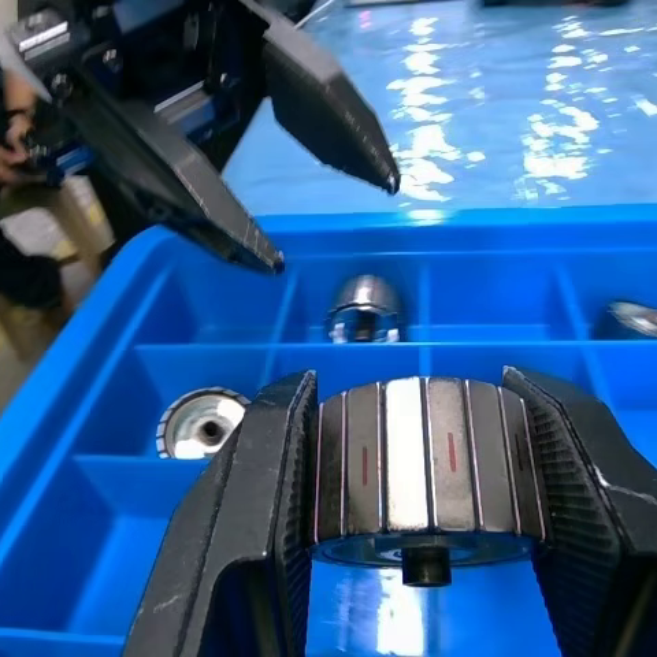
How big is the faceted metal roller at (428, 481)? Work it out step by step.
Real size: about 3.3 cm
Opposite edges: (312, 481), (541, 481)
Size in pixels = 541 - 312 = 229 px
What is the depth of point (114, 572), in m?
0.17
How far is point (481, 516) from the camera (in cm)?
6.8
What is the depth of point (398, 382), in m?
0.08
